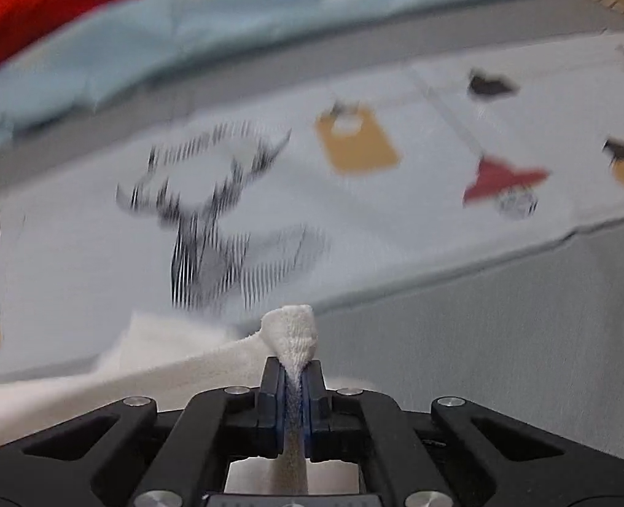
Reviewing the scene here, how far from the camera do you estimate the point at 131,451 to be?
0.072m

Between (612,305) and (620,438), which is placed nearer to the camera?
(620,438)

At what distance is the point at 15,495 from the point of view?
0.162 feet

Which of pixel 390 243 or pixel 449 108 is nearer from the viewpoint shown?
pixel 390 243

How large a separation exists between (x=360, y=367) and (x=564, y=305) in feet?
0.435

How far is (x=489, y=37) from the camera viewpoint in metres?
0.526

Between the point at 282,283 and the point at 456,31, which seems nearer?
the point at 282,283

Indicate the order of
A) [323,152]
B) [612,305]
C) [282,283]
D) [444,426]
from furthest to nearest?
[323,152], [282,283], [612,305], [444,426]

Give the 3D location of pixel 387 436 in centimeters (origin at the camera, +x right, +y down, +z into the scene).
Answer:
(1.4, 3.3, 7.7)

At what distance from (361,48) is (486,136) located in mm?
260

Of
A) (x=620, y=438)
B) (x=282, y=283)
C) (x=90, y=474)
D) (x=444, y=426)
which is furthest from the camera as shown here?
(x=282, y=283)

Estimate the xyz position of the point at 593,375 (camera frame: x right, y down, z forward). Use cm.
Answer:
(15.8, 6.7, 21.6)

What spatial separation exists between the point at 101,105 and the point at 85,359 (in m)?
0.471

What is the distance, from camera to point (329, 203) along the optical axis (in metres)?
0.357

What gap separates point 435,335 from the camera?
25.8 centimetres

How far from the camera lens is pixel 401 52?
528 mm

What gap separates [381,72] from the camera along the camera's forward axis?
499 millimetres

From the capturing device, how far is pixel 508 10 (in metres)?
0.590

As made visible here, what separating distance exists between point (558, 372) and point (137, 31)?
0.678 metres

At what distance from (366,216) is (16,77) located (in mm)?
664

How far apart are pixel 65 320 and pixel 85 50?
49.8 centimetres

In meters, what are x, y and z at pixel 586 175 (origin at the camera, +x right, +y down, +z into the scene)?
(0.223, -0.064, 0.322)

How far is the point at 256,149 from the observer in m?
0.434
